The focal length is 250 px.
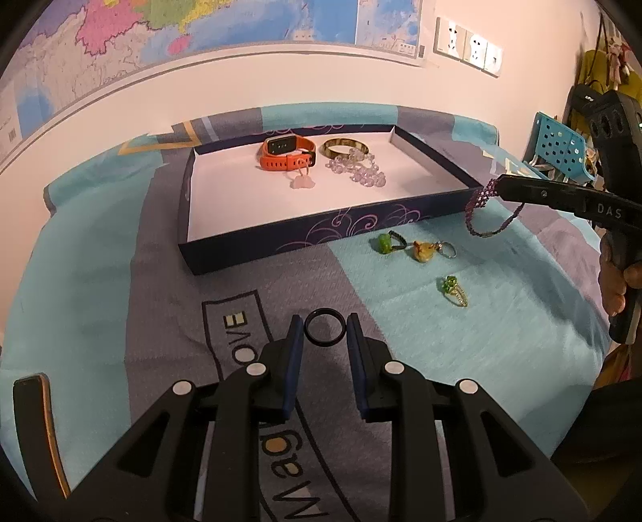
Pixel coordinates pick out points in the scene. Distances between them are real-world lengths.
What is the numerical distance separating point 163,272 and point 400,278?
18.1cm

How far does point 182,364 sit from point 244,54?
0.393 metres

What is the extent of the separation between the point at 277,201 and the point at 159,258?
4.73 inches

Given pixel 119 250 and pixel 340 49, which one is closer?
pixel 119 250

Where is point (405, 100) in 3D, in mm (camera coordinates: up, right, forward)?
(316, 164, 399)

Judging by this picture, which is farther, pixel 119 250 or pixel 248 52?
pixel 248 52

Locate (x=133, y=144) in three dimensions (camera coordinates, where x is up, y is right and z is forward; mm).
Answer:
(177, -293, 265)

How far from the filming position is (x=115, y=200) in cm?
23.4

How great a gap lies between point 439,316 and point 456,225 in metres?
0.114

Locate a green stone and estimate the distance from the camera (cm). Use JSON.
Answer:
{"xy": [450, 287], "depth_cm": 16.4}

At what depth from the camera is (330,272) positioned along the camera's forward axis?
0.176 metres

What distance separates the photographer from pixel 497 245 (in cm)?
20.9

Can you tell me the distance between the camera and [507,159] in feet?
1.328

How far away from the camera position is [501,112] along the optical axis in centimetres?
47.7

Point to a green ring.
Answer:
(387, 241)

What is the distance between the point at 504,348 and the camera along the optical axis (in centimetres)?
13.5

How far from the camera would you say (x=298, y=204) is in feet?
0.734

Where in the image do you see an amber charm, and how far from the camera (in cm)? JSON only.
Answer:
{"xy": [425, 250], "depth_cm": 18.4}

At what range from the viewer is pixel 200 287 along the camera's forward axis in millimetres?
158

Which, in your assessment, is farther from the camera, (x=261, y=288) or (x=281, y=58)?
(x=281, y=58)

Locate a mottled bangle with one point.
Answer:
[344, 148]

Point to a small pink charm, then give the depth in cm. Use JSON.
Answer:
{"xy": [301, 183], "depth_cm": 24.0}

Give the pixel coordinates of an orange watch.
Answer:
(287,154)
